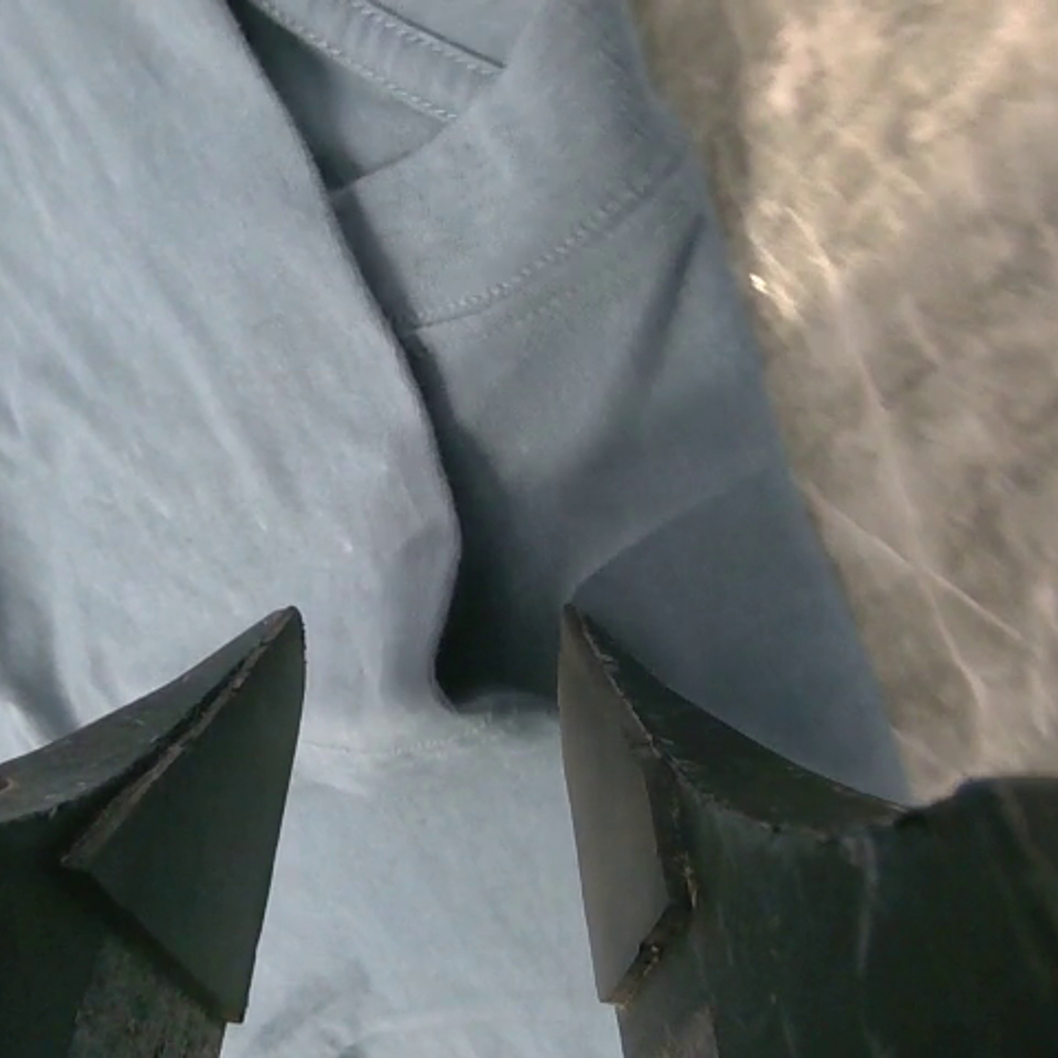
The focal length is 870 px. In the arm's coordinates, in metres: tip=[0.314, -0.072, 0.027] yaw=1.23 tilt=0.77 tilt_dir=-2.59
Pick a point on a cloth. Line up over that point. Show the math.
Cloth: pixel (173, 320)
Going straight down, the gripper lands at: (481, 597)
Offset right in the image ≈ -0.079 m
Offset up in the image ≈ 0.042 m
Image right, in the arm's axes = (cos(yaw), sin(yaw)) = (cos(1.23), sin(1.23)) = (0.334, 0.942)
Image up, in the arm's axes = (-sin(yaw), cos(yaw)) = (-0.942, 0.334)
Move = offset right × image right + offset up × image up = -0.079 × (0.334, 0.942) + 0.042 × (-0.942, 0.334) = (-0.066, -0.060) m
Target = tip + move = (0.314, -0.072) + (-0.066, -0.060) = (0.248, -0.132) m
Distance to move = √((-0.066)² + (-0.060)²) = 0.089 m
Lined up before moving (within 0.02 m)? 0.089 ≥ 0.02, so no
